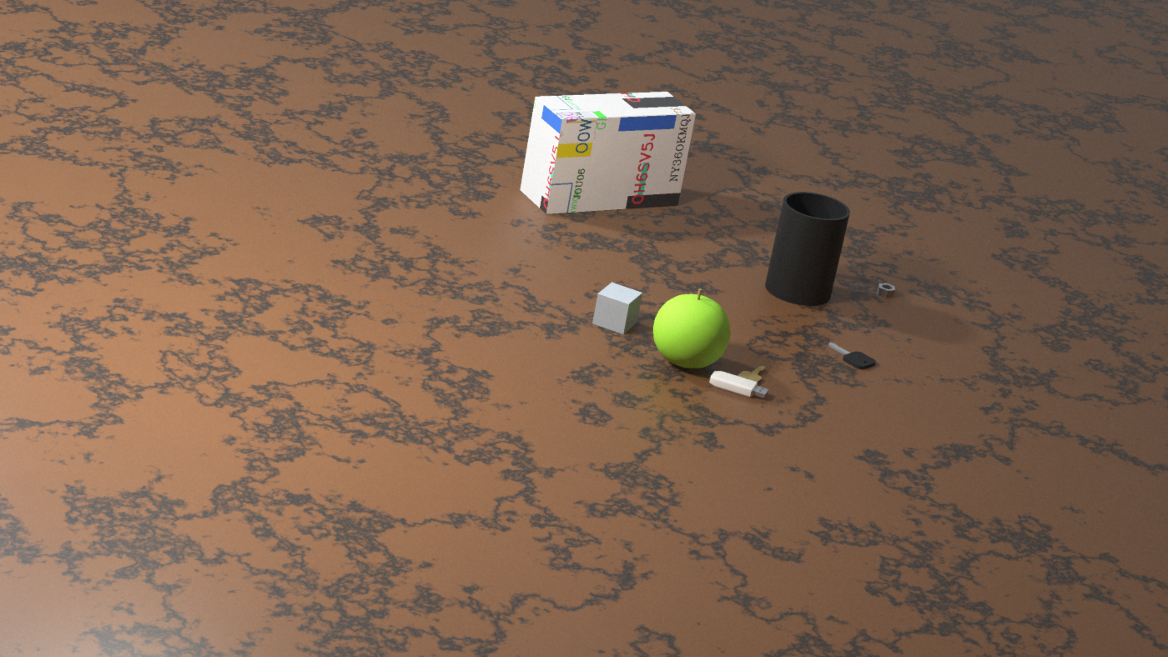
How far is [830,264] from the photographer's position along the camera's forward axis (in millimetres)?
2338

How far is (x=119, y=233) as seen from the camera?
2245 mm

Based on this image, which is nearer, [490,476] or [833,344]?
[490,476]

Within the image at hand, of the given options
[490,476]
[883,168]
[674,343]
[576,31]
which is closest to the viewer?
[490,476]

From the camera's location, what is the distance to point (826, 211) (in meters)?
2.37

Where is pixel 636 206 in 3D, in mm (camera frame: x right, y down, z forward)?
(55, -128, 2499)

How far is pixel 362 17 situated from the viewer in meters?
2.90

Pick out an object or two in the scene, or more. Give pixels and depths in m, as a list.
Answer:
- mug (807, 248): 2.323 m
- nut (886, 290): 2.394 m

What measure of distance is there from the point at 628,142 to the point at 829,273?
0.862 feet

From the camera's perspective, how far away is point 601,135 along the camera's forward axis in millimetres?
2434

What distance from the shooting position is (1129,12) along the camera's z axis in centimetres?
344.9

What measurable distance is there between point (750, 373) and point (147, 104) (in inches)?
30.04

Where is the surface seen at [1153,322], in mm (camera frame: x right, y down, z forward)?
(584, -6, 2451)

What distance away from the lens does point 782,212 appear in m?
2.34

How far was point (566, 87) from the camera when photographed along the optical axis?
9.168 ft

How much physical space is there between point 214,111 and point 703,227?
0.54m

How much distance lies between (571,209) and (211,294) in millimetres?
450

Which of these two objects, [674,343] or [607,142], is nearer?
[674,343]
